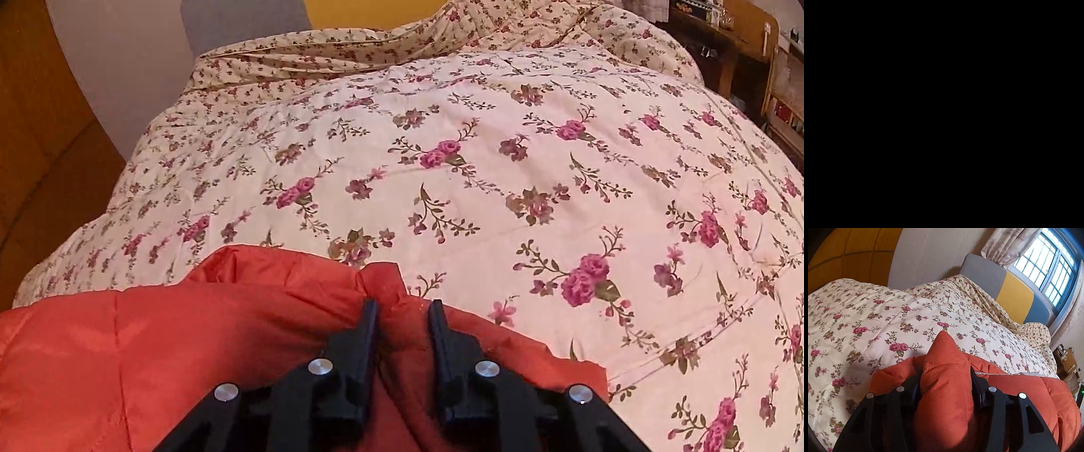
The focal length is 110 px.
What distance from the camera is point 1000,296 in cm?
75.9

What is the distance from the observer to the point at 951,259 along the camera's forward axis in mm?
890

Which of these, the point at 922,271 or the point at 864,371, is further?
the point at 922,271

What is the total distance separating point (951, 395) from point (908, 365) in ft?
0.271

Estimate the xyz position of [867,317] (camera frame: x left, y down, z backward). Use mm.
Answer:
(166, -55, -174)

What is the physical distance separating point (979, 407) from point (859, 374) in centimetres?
14.4

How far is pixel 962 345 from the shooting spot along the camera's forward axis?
0.223 meters

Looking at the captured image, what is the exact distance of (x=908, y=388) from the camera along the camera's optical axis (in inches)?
3.01

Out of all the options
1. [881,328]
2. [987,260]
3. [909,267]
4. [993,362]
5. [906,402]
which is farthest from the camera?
[909,267]

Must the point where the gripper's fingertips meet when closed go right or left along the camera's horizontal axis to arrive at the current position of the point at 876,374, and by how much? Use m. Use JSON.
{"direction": "left", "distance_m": 0.080}

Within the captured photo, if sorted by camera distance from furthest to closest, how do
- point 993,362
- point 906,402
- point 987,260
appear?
point 987,260
point 993,362
point 906,402

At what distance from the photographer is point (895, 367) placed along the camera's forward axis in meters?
0.119

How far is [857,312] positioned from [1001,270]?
3.327 ft

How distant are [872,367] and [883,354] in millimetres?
27

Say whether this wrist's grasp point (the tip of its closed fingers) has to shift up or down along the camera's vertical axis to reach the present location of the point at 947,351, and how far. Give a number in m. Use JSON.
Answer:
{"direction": "up", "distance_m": 0.027}

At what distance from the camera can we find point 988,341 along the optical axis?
0.271m

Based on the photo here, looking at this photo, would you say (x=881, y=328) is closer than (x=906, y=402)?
No

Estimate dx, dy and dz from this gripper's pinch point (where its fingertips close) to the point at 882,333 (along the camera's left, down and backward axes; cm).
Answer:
(11.1, -5.3, -3.3)

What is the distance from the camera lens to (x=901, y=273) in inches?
42.70

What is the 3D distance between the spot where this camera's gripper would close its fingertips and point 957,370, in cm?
4.4

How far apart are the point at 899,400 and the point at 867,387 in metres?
0.074

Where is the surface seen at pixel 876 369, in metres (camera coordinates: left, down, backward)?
(0.094, 0.035, -0.118)

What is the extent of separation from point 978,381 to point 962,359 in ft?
0.091

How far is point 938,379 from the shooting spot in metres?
0.078

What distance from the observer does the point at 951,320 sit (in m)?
0.278

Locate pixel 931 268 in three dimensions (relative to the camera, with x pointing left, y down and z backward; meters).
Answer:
(0.164, -0.856, -1.002)

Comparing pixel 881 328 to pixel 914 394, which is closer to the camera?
pixel 914 394
